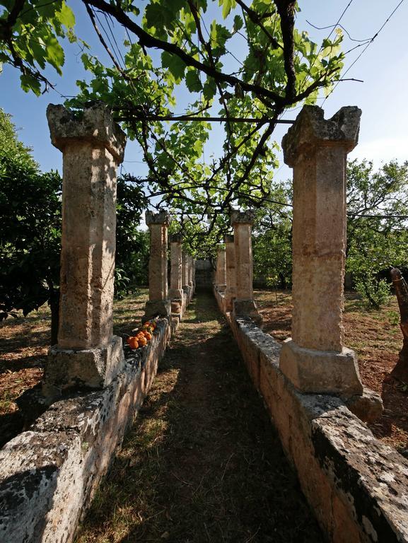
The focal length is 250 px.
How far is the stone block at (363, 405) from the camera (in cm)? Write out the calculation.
Edge pixels: (351, 412), (380, 396)
Real span: about 25.6 cm
Span in the image = sqrt((380 - 351)^2 + (412 - 396)^2) = 33 px
Distance from the camera = focal length * real span / span in the image = 250 * 25.6 / 33 = 193.9 cm
